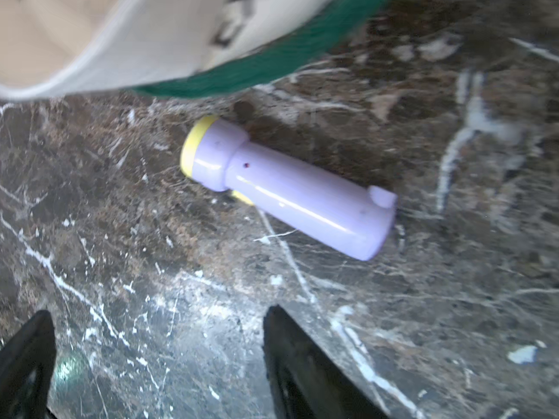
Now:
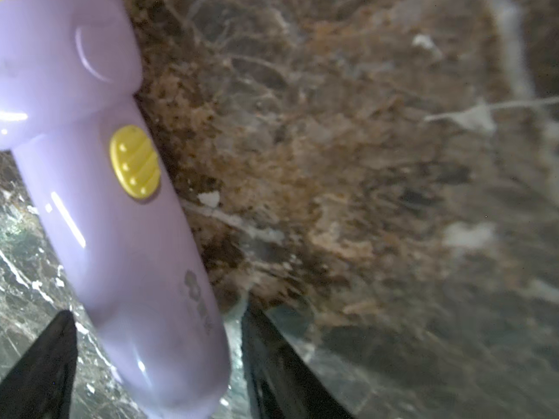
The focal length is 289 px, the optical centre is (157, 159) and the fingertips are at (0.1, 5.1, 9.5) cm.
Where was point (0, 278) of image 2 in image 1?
[100, 334]
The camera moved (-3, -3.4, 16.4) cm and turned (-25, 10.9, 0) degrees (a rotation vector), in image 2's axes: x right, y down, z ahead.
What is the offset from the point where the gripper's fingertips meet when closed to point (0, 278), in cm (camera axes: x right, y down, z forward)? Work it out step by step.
Same point in image 1: (100, 334)
Lens distortion: small, but non-square pixels can throw off triangulation
Depth ≈ 16.9 cm
Right of the camera ≈ -9.2 cm
Down from the camera ≈ 6.5 cm
From the fingertips = (right, down, depth) - fingertips = (-9.2, 6.5, 16.9) - (0.1, 5.1, 9.5) = (-9.3, 1.4, 7.4) cm
Between the fingers? no
